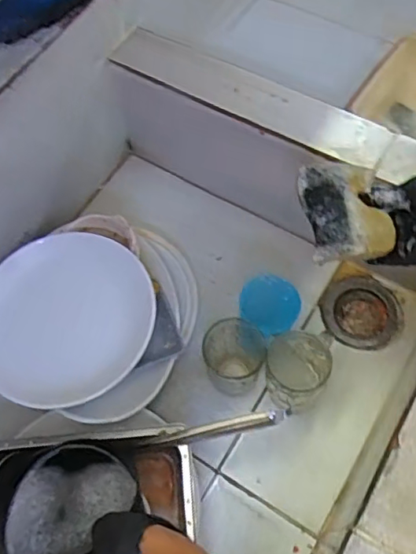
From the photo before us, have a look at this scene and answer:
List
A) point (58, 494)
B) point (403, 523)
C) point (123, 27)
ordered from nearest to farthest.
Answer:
1. point (403, 523)
2. point (58, 494)
3. point (123, 27)

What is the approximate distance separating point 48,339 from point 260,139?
403 mm

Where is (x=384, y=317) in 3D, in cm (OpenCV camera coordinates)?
(26.9, 6.1, 83.8)

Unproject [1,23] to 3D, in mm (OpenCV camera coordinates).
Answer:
(-245, -300, 649)

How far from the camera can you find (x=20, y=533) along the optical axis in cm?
61.9

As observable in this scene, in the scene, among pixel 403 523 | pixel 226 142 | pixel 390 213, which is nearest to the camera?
pixel 403 523

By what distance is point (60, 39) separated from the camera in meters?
0.687

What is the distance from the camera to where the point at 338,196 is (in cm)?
53.1

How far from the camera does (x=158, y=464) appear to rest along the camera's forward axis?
0.716 m

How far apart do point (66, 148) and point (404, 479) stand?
605 mm

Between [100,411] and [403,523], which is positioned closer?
[403,523]

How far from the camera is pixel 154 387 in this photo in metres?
0.706

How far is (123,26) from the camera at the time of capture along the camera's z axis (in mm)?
724

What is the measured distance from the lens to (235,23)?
1318mm

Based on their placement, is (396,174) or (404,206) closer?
(404,206)

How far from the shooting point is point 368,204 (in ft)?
1.806

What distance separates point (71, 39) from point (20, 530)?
23.28 inches

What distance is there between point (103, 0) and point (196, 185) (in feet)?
0.923

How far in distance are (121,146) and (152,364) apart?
1.071 ft

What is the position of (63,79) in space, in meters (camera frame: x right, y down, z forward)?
(-0.191, -0.261, 0.724)

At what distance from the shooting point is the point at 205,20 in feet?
4.231

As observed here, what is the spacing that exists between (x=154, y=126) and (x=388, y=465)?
54.1 centimetres

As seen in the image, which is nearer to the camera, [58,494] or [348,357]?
[58,494]
